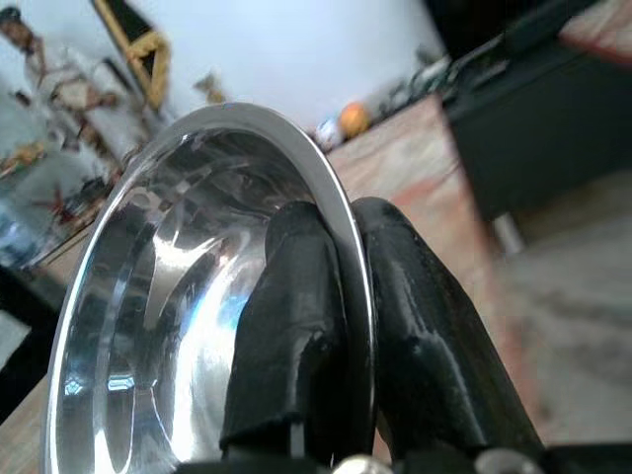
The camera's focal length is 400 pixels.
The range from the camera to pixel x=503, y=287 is 0.27m.
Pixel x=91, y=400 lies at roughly 0.16m from the camera.
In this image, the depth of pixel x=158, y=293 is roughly 0.17m.
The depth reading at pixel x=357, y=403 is 0.06m.
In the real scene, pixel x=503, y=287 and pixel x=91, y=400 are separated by 0.25m, point to point.
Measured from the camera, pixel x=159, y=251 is 0.17m away.
